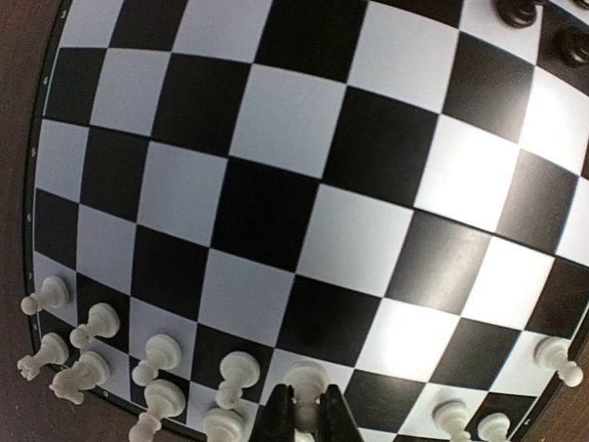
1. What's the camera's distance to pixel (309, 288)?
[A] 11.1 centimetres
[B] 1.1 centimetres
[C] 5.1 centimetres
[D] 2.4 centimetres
A
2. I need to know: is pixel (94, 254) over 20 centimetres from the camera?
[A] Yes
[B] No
B
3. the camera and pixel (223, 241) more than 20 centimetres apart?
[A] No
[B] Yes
A
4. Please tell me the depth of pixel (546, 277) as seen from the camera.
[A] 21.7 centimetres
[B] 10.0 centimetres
B
